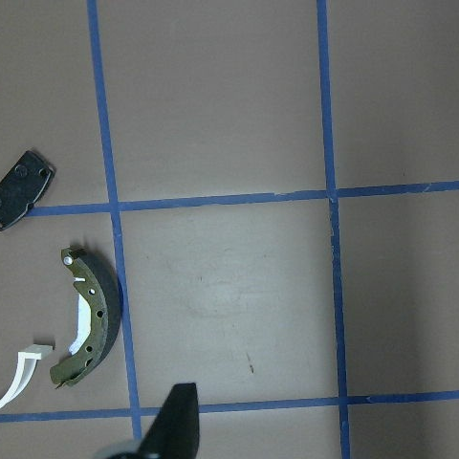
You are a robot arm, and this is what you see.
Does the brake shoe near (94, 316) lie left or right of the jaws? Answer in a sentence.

With the gripper as reference, the brake shoe near (94, 316) sits to the left.

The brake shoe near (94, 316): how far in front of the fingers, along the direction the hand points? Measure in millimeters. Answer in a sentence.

The fingertips would draw even with the brake shoe near (94, 316) after a forward move of 309 mm.

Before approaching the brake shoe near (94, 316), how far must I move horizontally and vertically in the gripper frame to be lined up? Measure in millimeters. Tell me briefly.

The gripper should go 232 mm left and 70 mm down.

